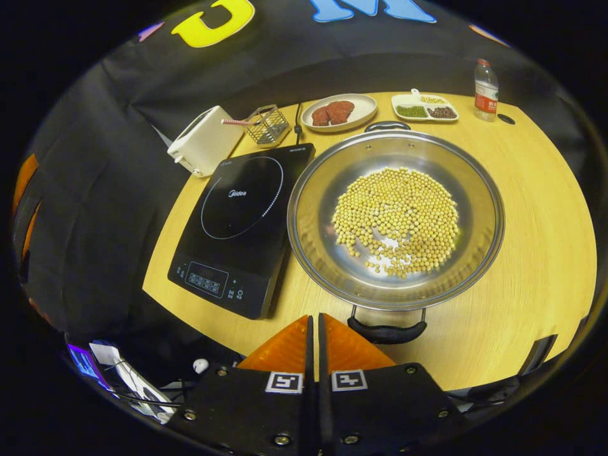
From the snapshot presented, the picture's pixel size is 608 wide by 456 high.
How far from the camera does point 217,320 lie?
1.024 ft

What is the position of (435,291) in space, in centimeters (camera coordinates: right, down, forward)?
(14.3, 7.8, 17.7)

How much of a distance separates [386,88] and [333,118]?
9.62 inches

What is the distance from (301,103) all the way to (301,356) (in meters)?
0.72

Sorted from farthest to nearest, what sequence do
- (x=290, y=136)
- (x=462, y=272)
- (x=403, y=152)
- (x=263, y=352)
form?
(x=290, y=136) → (x=403, y=152) → (x=462, y=272) → (x=263, y=352)

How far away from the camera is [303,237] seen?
262mm

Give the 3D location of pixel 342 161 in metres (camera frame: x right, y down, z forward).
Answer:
(0.060, -0.117, 0.296)

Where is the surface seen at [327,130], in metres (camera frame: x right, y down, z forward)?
(0.051, -0.248, 0.405)

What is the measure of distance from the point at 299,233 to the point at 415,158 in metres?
0.22

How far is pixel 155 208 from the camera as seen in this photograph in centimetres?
70.6

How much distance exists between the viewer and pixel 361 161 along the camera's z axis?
298 mm

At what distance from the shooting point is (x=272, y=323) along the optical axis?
0.27m

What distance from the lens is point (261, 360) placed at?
0.08 meters

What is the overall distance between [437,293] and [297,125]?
47.5 centimetres

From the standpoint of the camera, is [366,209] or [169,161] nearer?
[366,209]

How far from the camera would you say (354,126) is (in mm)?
378

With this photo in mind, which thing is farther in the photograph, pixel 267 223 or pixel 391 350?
pixel 267 223

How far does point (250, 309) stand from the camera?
254 millimetres

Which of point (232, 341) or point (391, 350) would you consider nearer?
point (391, 350)

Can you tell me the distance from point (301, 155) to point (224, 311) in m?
0.35

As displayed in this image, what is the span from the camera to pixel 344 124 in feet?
1.23

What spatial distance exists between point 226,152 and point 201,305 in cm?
45.1

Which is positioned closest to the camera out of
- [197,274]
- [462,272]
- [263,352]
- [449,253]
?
[263,352]
